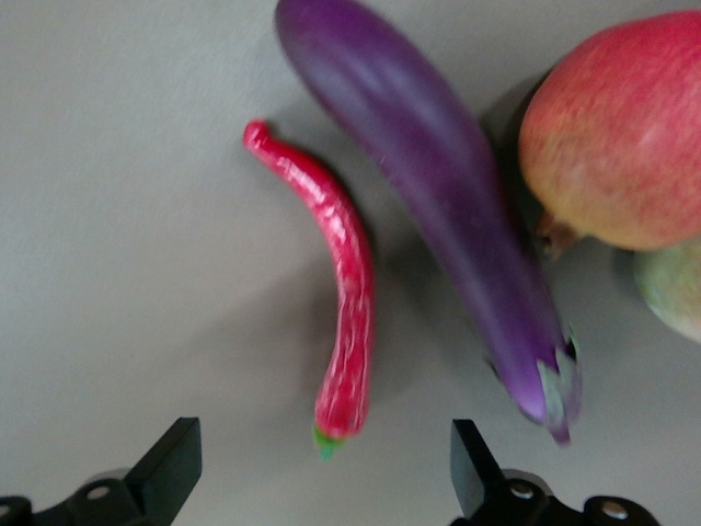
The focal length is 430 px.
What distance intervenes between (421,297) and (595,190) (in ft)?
0.32

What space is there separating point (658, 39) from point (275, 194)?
5.76 inches

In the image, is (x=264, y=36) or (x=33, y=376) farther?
(x=33, y=376)

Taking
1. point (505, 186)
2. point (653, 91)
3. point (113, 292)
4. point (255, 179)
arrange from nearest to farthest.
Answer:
point (653, 91), point (505, 186), point (255, 179), point (113, 292)

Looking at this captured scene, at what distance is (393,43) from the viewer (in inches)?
5.68

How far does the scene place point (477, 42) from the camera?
0.17 m

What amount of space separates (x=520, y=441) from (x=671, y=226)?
0.16m

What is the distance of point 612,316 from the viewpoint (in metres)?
0.22

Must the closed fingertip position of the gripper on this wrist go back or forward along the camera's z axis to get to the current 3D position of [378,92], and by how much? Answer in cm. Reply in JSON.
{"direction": "back", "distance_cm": 2.1}

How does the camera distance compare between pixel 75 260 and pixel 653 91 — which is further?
pixel 75 260

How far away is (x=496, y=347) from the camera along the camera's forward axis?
193 mm

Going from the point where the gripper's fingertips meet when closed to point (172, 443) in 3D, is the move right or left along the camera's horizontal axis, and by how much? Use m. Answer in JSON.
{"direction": "left", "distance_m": 0.045}

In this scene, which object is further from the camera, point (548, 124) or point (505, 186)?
point (505, 186)

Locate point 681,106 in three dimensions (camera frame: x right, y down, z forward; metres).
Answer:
(0.094, -0.046, 0.120)

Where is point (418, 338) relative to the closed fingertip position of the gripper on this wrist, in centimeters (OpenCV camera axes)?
(4.4, -2.6, 5.7)

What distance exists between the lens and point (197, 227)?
19.8 cm

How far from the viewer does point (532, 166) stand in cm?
15.4

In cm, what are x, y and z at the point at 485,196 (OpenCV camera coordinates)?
(5.0, -2.7, 16.0)

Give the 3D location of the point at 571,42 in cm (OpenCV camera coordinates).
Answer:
(8.7, -9.0, 16.9)

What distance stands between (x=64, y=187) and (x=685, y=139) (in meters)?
0.24

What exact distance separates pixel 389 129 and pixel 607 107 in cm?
6.8

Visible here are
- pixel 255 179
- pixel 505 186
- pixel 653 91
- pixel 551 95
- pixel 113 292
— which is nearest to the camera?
pixel 653 91

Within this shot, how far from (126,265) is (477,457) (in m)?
0.18

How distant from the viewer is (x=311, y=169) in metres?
0.18

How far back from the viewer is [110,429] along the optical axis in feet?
0.80

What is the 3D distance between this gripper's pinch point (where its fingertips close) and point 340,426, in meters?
0.05

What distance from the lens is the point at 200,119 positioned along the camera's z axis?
18.0cm
